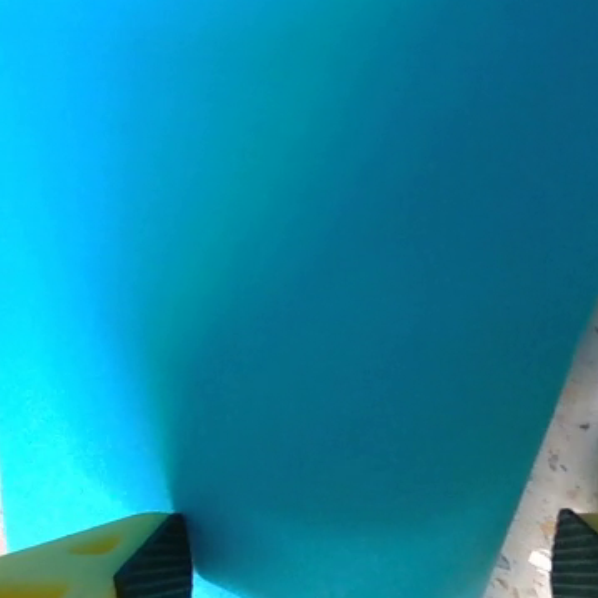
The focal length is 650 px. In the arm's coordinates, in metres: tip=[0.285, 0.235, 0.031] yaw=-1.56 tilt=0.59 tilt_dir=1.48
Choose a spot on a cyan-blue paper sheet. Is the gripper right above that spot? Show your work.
Cyan-blue paper sheet: at (299, 160)
Spot straight below the gripper: (390, 523)
Offset right in the image ≈ -0.010 m
Offset up in the image ≈ 0.053 m
Image right, in the arm's axes = (cos(yaw), sin(yaw)) = (cos(-1.56), sin(-1.56)) = (0.011, -1.000)
Image up, in the arm's axes = (-sin(yaw), cos(yaw)) = (1.000, 0.011)
Move = offset right · image right + offset up · image up = -0.010 · (0.011, -1.000) + 0.053 · (1.000, 0.011) = (0.053, 0.011) m
New position = tip + move = (0.285, 0.235) + (0.053, 0.011) = (0.338, 0.246) m
Length of the move = √(0.053² + 0.011²) = 0.054 m
Lined up (within 0.02 m)? 0.054 ≥ 0.02, so no
